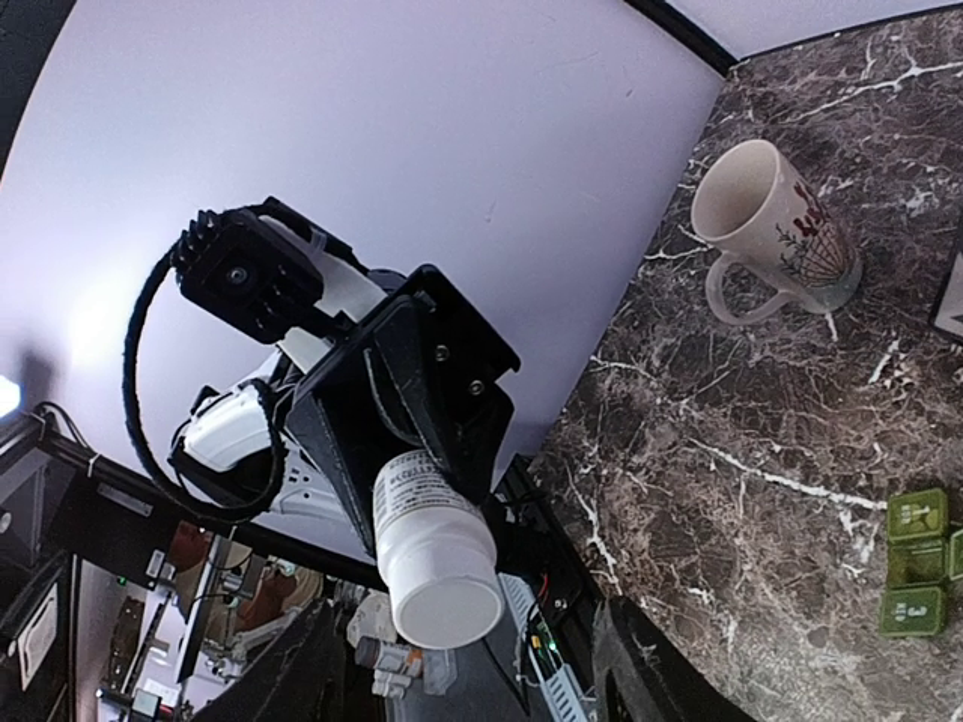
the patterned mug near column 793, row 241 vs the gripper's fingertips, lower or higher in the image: Higher.
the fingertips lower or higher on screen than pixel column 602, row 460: Lower.
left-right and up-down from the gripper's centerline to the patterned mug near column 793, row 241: Right: 231 mm; up: 31 mm.
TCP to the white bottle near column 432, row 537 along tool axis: 32 mm.
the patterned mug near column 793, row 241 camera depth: 310 mm.
